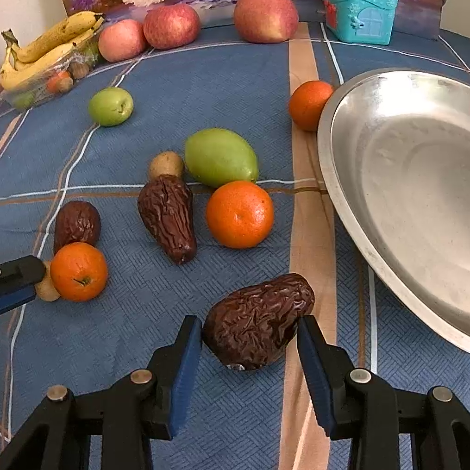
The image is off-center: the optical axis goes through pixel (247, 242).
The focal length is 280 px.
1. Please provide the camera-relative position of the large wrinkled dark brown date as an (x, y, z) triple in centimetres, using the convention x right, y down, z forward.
(0.6, 2.7, 11.3)
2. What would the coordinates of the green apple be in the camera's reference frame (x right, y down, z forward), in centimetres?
(-12.1, -12.9, 20.9)
